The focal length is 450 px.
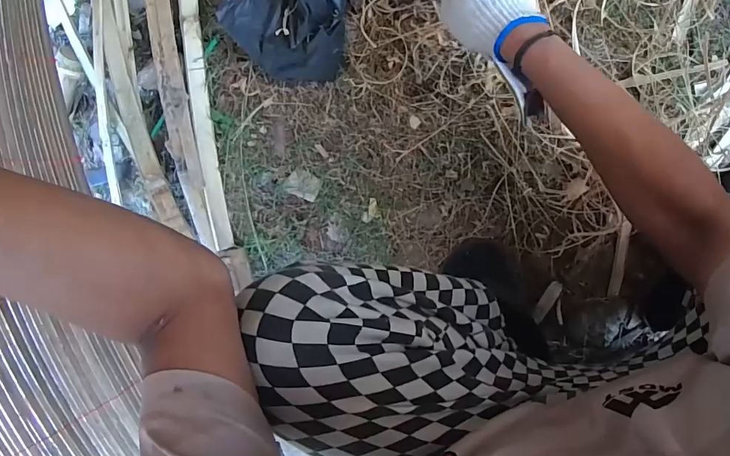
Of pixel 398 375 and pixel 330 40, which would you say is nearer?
pixel 398 375

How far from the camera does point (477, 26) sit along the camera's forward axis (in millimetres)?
378

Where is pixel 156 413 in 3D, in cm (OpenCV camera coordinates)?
(-12.3, 11.5, 23.4)

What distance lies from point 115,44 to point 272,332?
642mm

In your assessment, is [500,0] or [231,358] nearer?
[231,358]

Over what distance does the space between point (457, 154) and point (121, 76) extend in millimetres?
561

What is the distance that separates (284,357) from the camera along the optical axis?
0.937ft

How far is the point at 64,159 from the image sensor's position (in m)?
0.612

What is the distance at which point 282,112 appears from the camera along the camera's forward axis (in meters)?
0.639

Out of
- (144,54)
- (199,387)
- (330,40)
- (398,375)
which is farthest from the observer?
(144,54)

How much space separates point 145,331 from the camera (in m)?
0.267

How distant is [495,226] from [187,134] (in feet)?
1.572

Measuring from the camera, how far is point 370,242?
25.80 inches

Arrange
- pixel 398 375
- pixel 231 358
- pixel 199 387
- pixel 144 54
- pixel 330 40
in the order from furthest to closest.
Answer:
pixel 144 54, pixel 330 40, pixel 398 375, pixel 231 358, pixel 199 387

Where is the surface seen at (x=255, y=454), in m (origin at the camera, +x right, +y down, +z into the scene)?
(-0.064, 0.135, 0.237)

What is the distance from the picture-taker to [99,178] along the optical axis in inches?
32.05

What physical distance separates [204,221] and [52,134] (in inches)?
11.70

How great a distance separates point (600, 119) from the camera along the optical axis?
32.6 centimetres

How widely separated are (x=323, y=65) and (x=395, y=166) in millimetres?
170

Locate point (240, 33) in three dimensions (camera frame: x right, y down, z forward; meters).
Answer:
(-0.184, -0.271, 0.589)

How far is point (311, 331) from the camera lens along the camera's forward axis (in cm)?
29.7

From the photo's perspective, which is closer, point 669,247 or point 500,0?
point 669,247

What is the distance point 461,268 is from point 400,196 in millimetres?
132
